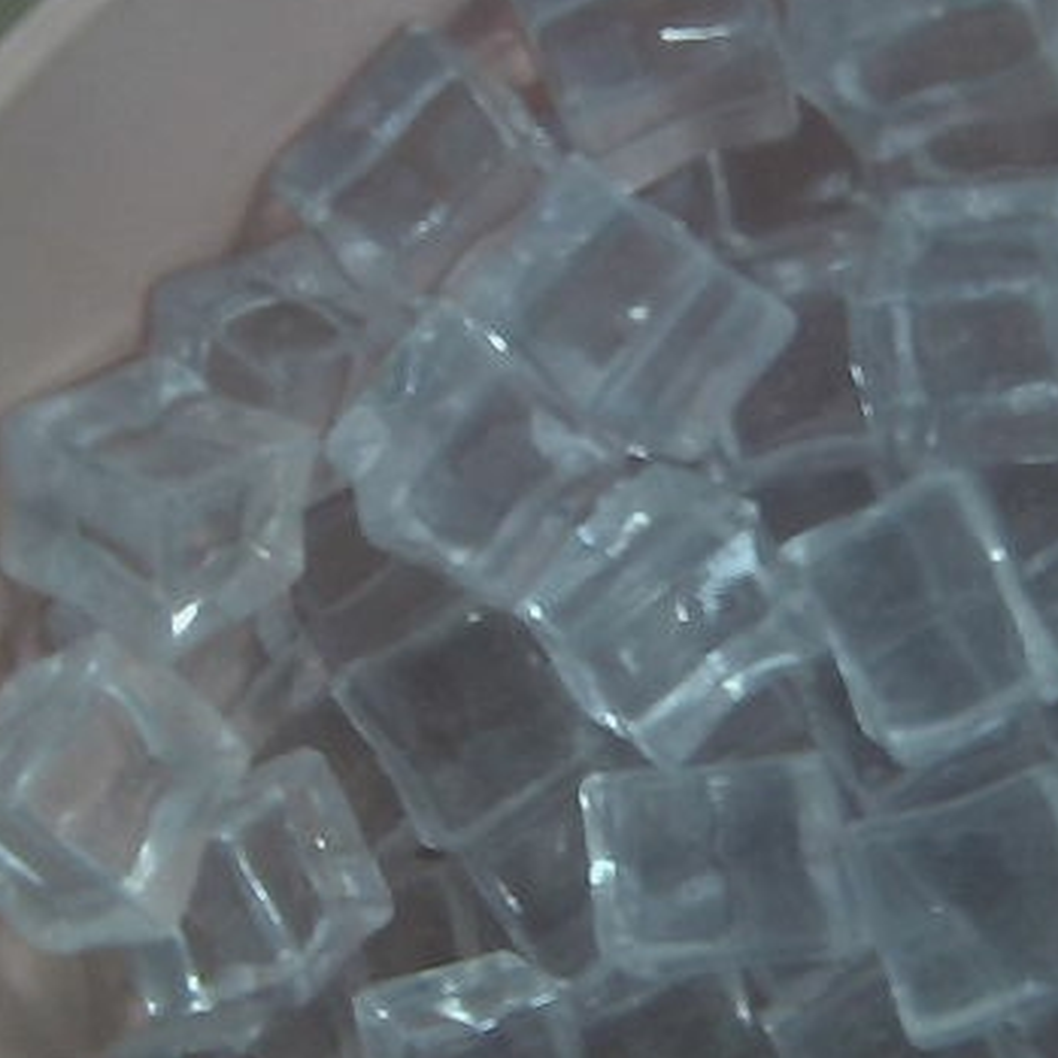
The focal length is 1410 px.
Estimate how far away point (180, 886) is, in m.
0.153
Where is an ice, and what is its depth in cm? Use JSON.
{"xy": [650, 22], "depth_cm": 14.6}
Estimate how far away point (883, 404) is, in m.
0.149
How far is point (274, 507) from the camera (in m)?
0.151
